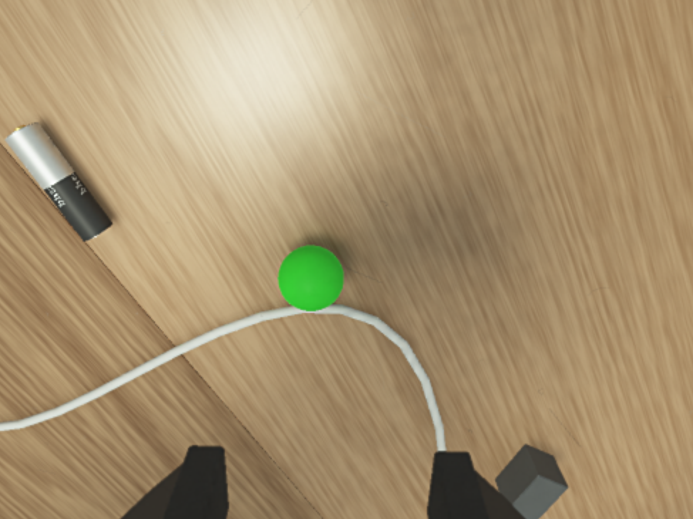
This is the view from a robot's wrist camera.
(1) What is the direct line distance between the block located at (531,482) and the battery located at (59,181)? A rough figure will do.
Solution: Approx. 263 mm
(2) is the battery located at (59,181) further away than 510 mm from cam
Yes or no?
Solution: No
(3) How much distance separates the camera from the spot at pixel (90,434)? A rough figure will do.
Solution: Approx. 284 mm
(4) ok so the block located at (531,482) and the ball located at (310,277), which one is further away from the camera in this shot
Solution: The block
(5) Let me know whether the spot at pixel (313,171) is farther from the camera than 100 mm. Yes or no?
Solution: Yes
